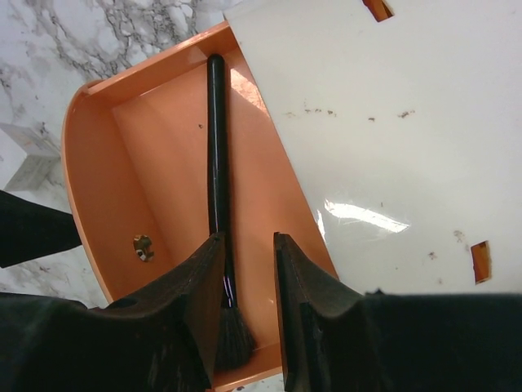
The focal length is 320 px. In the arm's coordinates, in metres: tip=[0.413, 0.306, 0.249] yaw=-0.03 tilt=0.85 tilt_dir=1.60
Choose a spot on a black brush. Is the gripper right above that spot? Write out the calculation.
Black brush: pixel (236, 345)
Going straight down, the gripper lands at: (261, 227)
Offset right in the picture: about -0.015 m
Offset up in the picture: about -0.069 m
Picture right, in the arm's axes = (cos(yaw), sin(yaw)) = (cos(-0.03), sin(-0.03)) = (1.000, -0.030)
Picture up, in the arm's axes = (-sin(yaw), cos(yaw)) = (0.030, 1.000)
Move = offset right * picture right + offset up * picture up = -0.015 * (1.000, -0.030) + (-0.069) * (0.030, 1.000) = (-0.017, -0.069) m
New position = tip + move = (0.413, 0.306) + (-0.017, -0.069) = (0.396, 0.237) m
Distance to move = sqrt((-0.017)^2 + (-0.069)^2) = 0.071 m
Lined up (within 0.02 m)? 0.071 >= 0.02, so no
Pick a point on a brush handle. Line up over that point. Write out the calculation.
Brush handle: pixel (218, 175)
Going straight down, the gripper lands at: (261, 227)
Offset right in the picture: about -0.023 m
Offset up in the picture: about 0.032 m
Picture right, in the arm's axes = (cos(yaw), sin(yaw)) = (cos(-0.03), sin(-0.03)) = (1.000, -0.030)
Picture up, in the arm's axes = (-sin(yaw), cos(yaw)) = (0.030, 1.000)
Move = offset right * picture right + offset up * picture up = -0.023 * (1.000, -0.030) + 0.032 * (0.030, 1.000) = (-0.022, 0.033) m
New position = tip + move = (0.413, 0.306) + (-0.022, 0.033) = (0.391, 0.339) m
Distance to move = sqrt((-0.022)^2 + 0.033^2) = 0.040 m
Lined up to begin with (within 0.02 m)? 0.040 >= 0.02, so no
